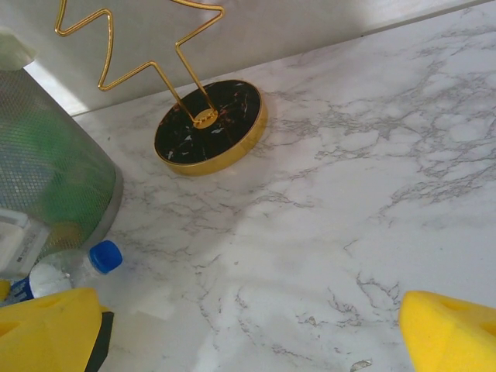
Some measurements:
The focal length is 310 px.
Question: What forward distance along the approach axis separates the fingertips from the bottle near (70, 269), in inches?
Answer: 6.7 in

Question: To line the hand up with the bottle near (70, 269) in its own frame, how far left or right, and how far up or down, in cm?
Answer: left: 18.0 cm and down: 12.8 cm

